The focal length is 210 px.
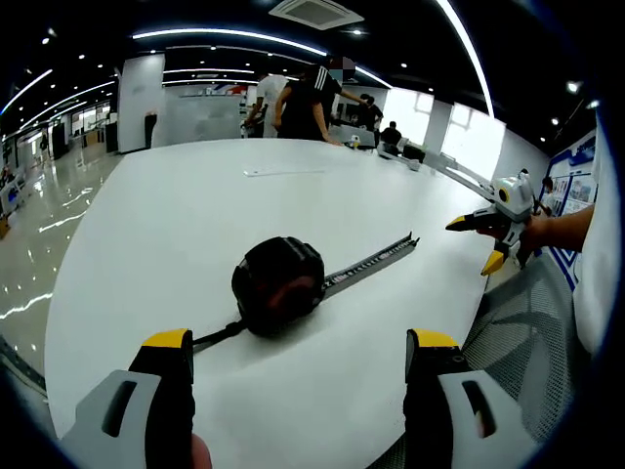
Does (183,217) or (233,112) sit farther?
(233,112)

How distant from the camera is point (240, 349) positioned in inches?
6.51

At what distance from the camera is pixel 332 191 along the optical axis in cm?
52.2

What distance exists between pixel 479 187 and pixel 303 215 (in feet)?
9.44

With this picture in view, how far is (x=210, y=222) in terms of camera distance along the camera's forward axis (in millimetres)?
320

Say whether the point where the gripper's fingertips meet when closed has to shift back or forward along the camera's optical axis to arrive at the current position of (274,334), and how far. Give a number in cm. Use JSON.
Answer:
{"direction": "forward", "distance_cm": 7.1}

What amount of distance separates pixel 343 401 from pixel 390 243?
28.9 cm

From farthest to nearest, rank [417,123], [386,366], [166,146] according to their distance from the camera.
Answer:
[417,123] > [166,146] > [386,366]

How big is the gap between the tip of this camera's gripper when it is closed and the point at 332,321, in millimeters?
103

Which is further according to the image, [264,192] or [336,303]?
[264,192]

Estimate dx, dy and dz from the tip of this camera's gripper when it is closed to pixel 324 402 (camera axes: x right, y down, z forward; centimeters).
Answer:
(1.1, 8.1, 2.1)

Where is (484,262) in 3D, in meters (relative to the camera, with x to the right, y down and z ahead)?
(0.446, 0.061, 0.380)

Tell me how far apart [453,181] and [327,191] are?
154.4cm

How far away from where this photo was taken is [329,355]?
6.97 inches

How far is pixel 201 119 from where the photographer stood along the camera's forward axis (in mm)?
861

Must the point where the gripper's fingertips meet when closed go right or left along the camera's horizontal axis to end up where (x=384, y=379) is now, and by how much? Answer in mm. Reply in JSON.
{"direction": "right", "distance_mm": 70}

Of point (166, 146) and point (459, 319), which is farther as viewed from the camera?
point (166, 146)

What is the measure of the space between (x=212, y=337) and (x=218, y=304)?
44 millimetres

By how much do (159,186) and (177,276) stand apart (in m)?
0.33

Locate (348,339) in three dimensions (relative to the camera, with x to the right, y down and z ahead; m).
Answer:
(0.041, 0.105, 0.194)

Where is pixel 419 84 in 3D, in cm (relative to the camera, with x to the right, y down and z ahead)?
(312.1, -431.6, 398.4)

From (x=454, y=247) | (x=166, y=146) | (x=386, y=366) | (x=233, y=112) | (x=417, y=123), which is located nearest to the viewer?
(x=386, y=366)

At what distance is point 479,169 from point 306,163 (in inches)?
208.23

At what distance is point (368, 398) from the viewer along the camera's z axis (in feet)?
0.46

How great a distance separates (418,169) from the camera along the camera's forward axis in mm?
1182

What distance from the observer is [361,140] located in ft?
4.76

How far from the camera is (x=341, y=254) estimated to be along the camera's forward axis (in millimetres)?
312
